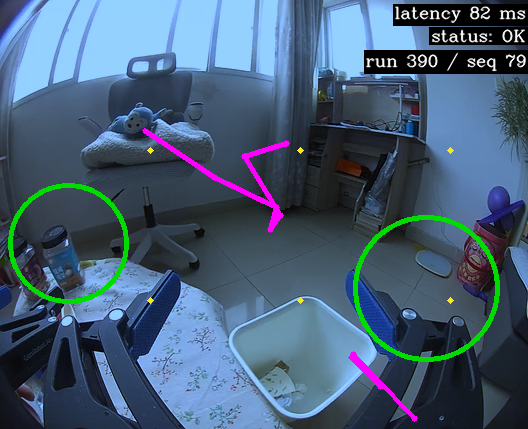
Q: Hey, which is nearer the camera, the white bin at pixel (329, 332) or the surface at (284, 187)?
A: white bin at pixel (329, 332)
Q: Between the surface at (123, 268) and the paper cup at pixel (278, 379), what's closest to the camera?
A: paper cup at pixel (278, 379)
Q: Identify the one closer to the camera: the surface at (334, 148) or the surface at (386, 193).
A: surface at (386, 193)
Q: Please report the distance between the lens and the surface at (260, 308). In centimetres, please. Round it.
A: 72
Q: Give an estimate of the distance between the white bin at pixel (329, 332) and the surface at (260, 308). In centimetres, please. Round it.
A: 38
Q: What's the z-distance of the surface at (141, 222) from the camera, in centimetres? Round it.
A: 123
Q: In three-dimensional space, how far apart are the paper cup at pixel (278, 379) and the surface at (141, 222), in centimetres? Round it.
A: 128
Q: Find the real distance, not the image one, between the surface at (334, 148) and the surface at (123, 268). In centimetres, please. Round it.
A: 161
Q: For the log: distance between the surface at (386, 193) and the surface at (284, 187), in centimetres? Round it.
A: 72
